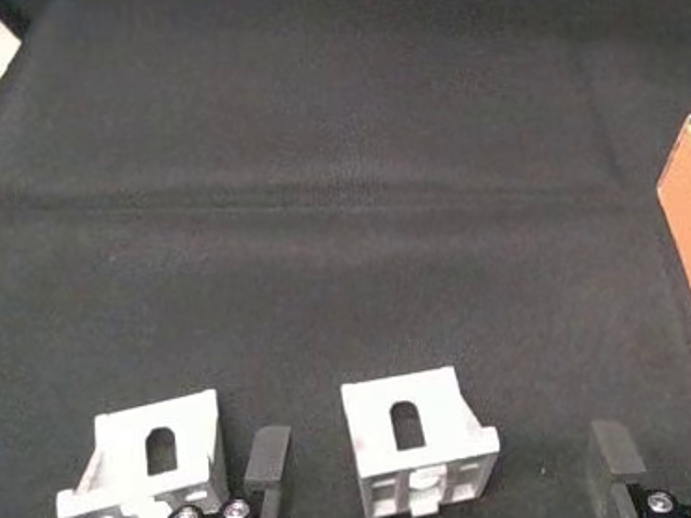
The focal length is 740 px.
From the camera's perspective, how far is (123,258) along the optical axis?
0.265 m

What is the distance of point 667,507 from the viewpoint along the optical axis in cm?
13.6

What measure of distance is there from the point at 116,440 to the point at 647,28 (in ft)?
0.928

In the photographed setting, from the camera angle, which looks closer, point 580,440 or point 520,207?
point 580,440

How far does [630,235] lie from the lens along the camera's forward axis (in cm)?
26.5

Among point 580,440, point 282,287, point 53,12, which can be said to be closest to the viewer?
point 580,440

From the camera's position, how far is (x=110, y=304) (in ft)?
0.837

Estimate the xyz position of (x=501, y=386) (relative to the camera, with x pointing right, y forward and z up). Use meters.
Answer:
(0.050, 0.235, -0.040)

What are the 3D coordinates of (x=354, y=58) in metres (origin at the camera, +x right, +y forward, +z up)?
(0.004, 0.319, 0.089)

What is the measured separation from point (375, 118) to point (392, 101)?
0.040ft

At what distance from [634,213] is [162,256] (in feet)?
0.572

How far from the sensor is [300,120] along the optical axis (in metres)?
0.300

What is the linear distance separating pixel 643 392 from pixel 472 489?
0.219 feet

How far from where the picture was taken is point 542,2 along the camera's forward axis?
0.339m

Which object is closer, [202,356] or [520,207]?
[202,356]

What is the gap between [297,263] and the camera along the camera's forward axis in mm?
262

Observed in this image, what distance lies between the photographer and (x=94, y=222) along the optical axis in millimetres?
274

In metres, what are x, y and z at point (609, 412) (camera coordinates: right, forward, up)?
(0.082, 0.229, -0.048)

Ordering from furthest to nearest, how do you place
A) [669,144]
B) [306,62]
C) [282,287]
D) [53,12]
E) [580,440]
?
[53,12], [306,62], [669,144], [282,287], [580,440]

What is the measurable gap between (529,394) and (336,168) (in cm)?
11.2

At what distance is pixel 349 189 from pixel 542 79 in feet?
0.341

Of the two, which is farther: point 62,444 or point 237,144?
point 237,144

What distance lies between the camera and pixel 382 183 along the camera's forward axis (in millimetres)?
281
